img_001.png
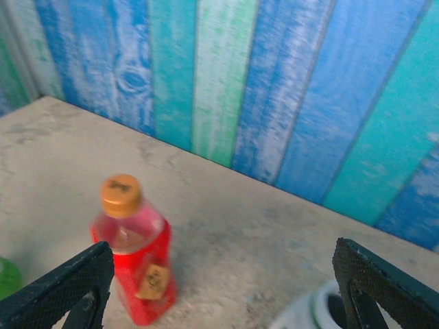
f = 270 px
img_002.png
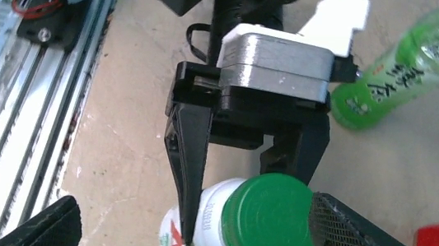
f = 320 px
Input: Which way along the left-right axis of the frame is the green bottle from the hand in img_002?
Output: Right
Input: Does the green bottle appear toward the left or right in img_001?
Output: Left
